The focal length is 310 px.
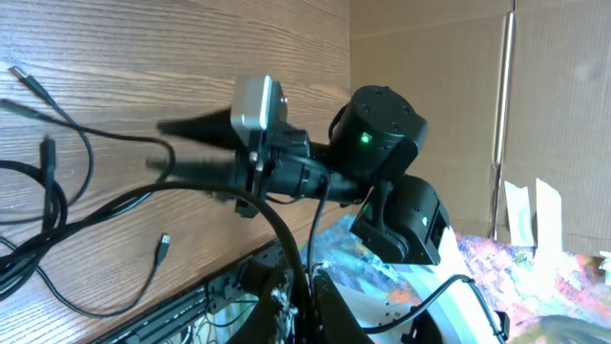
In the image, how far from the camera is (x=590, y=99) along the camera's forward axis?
0.721 m

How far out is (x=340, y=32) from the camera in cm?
94.4

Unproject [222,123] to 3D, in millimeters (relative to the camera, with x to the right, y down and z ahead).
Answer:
(-73, -43, 271)

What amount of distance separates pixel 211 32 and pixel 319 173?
0.409 metres

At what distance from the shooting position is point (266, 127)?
21.5cm

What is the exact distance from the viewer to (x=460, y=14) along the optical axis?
82.8cm

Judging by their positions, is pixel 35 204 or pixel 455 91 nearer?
pixel 35 204

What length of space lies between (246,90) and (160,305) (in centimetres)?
44.2

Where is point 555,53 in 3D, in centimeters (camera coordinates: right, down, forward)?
(59.8, -28.5, 73.8)

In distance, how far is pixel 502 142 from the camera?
829 millimetres

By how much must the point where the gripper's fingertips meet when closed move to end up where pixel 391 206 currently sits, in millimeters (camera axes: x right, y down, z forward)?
(80, -2, 191)

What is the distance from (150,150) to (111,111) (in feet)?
0.255

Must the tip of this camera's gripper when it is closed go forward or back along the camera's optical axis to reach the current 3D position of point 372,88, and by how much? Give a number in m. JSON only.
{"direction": "forward", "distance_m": 0.165}

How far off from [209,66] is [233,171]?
372 mm

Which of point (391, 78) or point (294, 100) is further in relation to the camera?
point (391, 78)

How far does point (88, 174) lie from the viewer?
408 mm

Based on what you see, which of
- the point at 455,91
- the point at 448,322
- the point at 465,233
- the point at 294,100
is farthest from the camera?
the point at 465,233

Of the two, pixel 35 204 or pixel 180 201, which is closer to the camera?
pixel 35 204

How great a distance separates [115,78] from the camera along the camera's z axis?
0.426m

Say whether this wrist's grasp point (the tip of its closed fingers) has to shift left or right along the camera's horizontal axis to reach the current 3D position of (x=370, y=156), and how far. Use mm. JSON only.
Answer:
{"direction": "right", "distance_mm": 55}

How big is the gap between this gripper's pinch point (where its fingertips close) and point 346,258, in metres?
1.154

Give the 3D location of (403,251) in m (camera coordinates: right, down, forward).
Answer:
(0.087, 0.072, 0.280)

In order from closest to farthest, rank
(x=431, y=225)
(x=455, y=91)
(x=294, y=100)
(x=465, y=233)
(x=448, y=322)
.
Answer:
1. (x=431, y=225)
2. (x=448, y=322)
3. (x=294, y=100)
4. (x=455, y=91)
5. (x=465, y=233)

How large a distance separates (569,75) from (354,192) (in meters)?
0.765

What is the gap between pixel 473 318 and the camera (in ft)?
1.098

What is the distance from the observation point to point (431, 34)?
87.6cm

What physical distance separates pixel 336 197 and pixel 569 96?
77.2 cm
